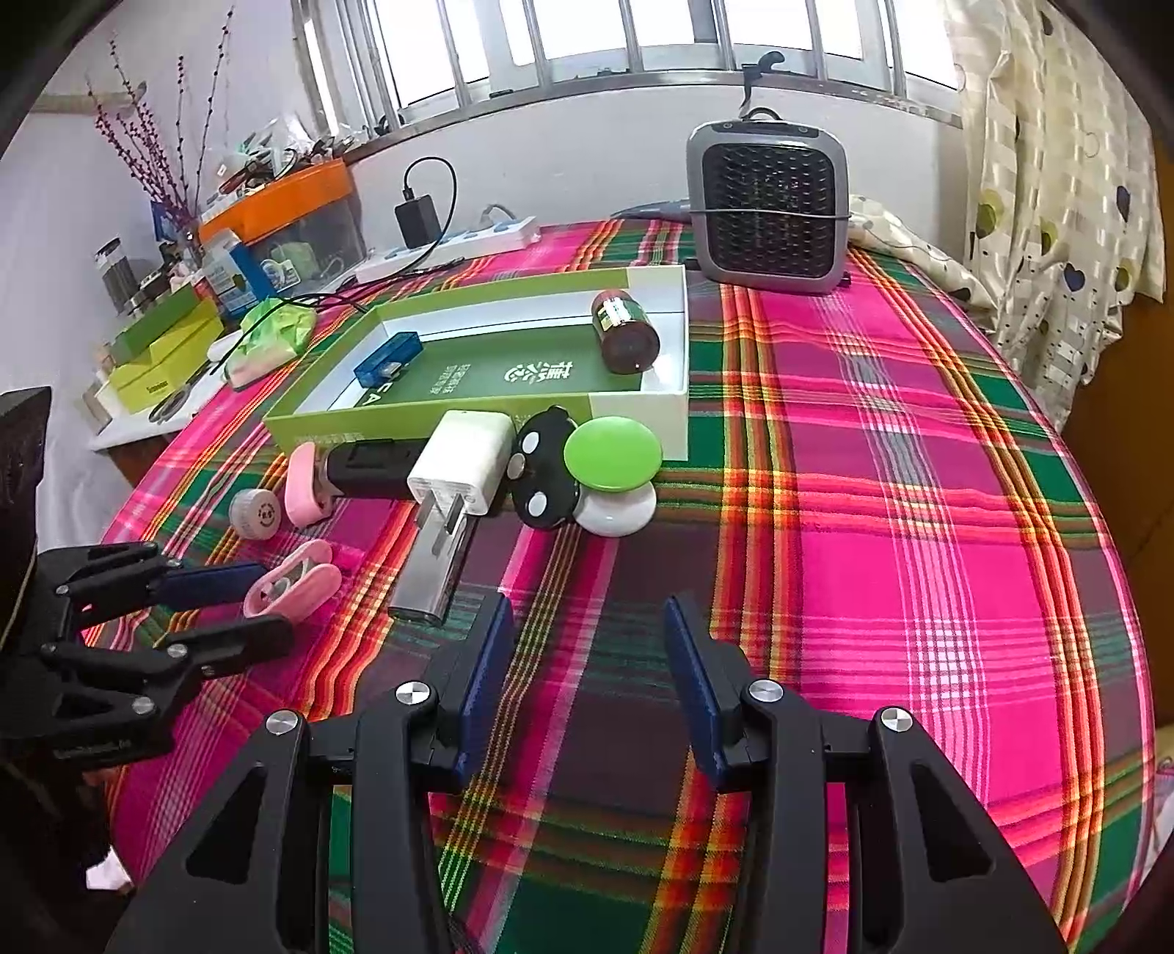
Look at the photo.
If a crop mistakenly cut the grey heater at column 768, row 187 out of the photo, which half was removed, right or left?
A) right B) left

A)

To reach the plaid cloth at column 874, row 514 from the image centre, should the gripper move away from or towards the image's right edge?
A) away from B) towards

B)

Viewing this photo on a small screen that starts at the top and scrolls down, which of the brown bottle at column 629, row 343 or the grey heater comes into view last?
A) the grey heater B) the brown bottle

B)

